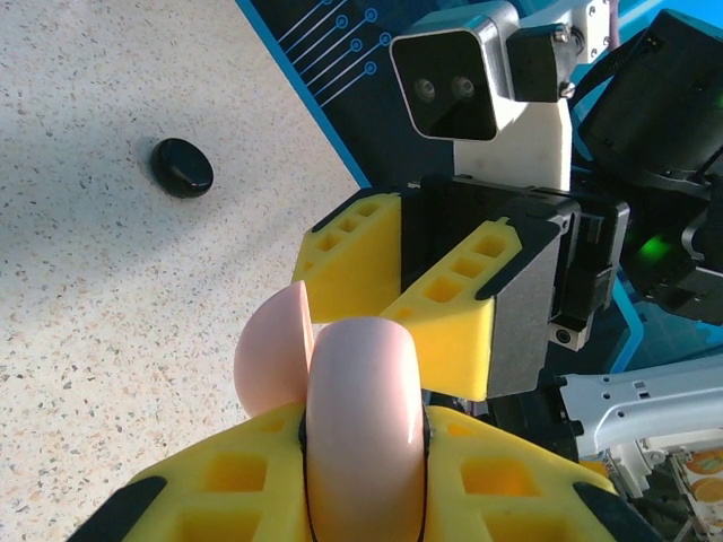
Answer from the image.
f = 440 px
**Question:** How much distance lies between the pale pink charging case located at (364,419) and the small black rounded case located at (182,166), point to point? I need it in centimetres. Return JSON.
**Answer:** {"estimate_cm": 31.3}

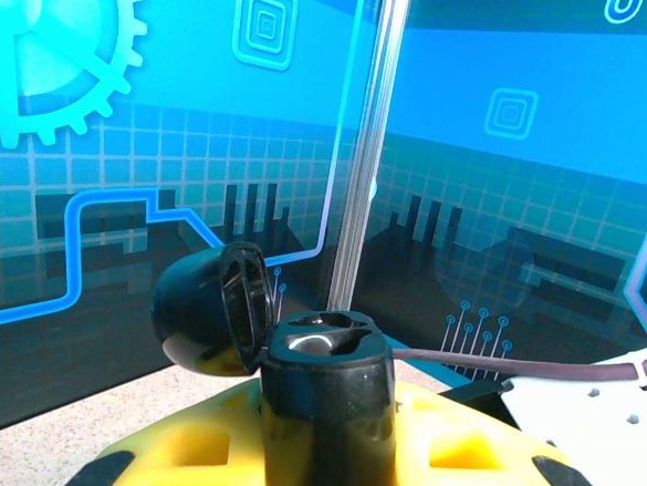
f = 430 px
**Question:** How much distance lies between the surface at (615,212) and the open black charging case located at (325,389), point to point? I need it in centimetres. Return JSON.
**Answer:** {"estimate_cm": 71.6}

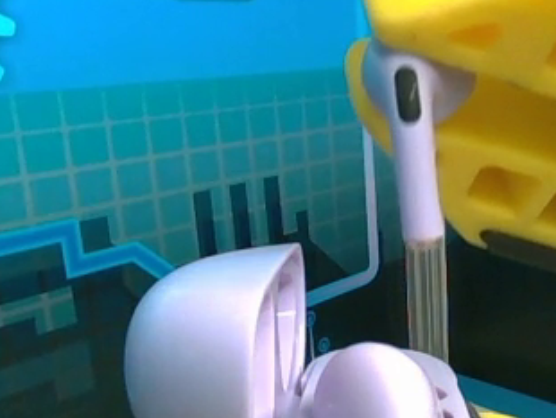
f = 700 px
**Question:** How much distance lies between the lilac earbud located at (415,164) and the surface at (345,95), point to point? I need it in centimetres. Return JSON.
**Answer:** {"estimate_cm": 72.7}

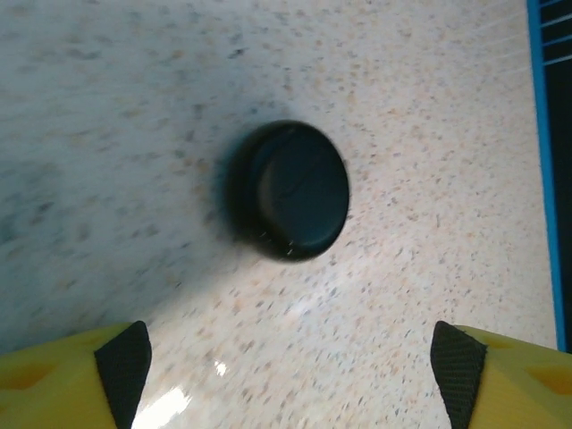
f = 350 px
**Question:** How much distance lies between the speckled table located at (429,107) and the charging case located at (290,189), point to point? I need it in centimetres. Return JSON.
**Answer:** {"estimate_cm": 13.1}

